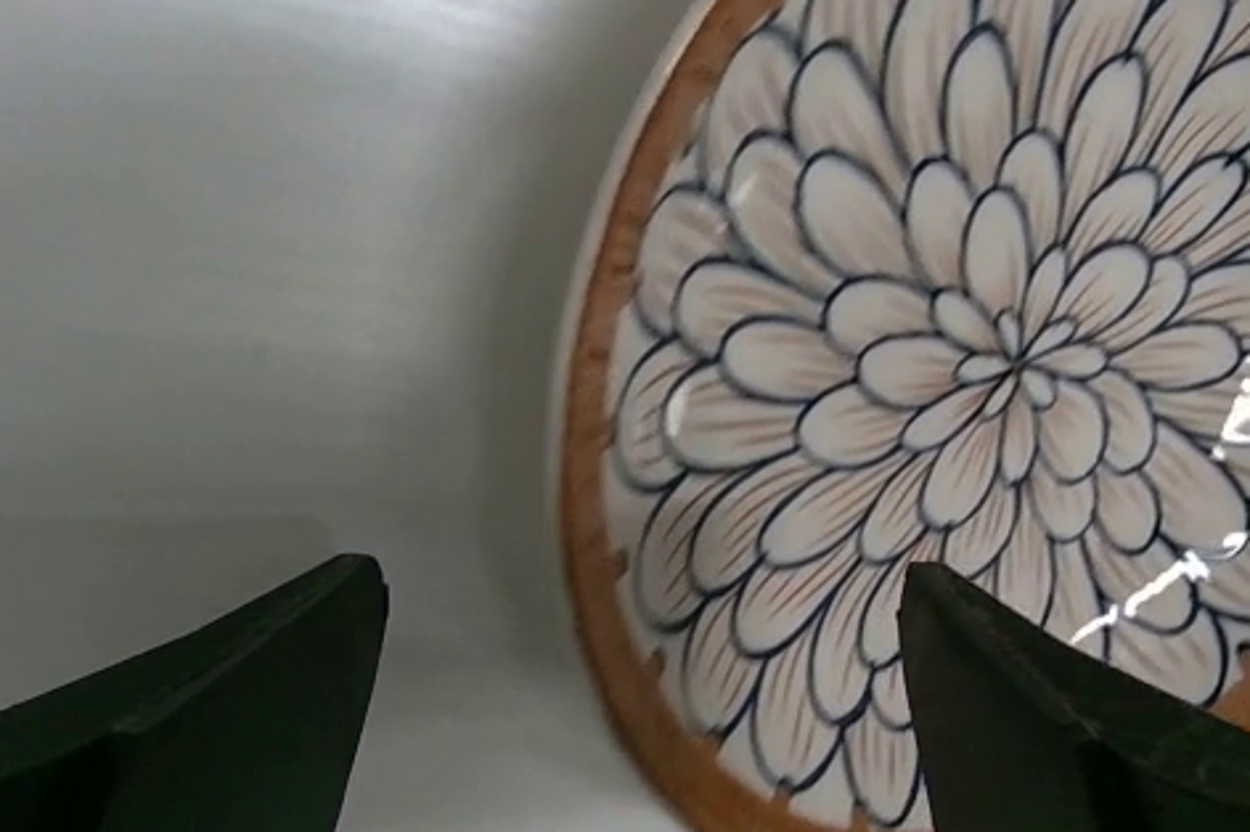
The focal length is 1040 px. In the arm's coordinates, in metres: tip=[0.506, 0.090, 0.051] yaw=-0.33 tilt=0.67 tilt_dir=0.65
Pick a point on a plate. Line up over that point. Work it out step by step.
Plate: at (1039, 327)
Spot straight below the gripper: (618, 562)
Offset right in the picture ≈ 0.095 m
Offset up in the picture ≈ 0.024 m
Picture right, in the arm's axes = (cos(yaw), sin(yaw)) = (cos(-0.33), sin(-0.33)) = (0.946, -0.324)
Picture up, in the arm's axes = (-sin(yaw), cos(yaw)) = (0.324, 0.946)
Move = offset right * picture right + offset up * picture up = 0.095 * (0.946, -0.324) + 0.024 * (0.324, 0.946) = (0.098, -0.008) m
Target = tip + move = (0.506, 0.090) + (0.098, -0.008) = (0.604, 0.082) m
Length of the move = sqrt(0.098^2 + (-0.008)^2) = 0.098 m
Lined up before the move (within 0.02 m)? 0.098 >= 0.02, so no
